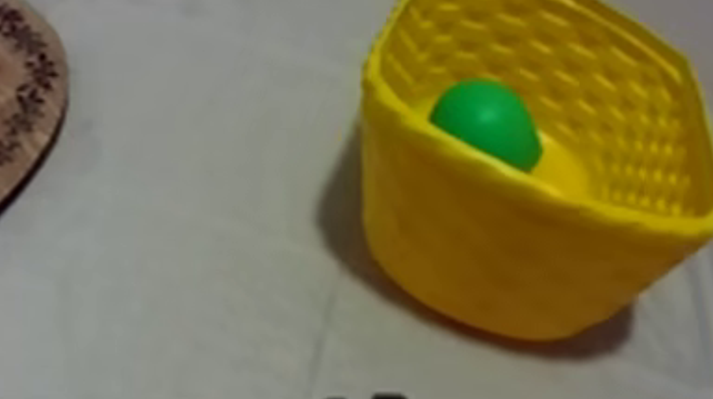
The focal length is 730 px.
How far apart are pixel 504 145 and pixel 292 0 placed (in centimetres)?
22.7

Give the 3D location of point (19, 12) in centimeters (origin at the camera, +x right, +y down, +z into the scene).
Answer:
(-22.0, -12.5, 42.5)

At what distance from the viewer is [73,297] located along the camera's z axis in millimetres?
300

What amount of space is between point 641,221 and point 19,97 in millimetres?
324

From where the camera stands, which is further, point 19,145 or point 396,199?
point 19,145

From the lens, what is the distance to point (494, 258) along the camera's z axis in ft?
0.990

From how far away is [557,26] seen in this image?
1.440 ft

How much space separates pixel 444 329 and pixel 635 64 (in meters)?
0.216

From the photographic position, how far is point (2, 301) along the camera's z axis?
0.943 feet

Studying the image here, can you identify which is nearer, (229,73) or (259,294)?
(259,294)

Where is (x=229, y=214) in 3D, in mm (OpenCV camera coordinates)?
(-64, 7, 362)

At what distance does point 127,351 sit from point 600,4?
34.1 centimetres

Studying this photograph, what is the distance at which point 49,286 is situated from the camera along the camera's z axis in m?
0.301

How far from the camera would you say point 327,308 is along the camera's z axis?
336mm

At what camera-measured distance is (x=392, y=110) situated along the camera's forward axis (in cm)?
28.1

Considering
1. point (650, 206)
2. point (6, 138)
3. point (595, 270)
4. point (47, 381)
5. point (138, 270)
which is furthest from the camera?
point (650, 206)

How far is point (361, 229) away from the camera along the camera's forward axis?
0.380 m
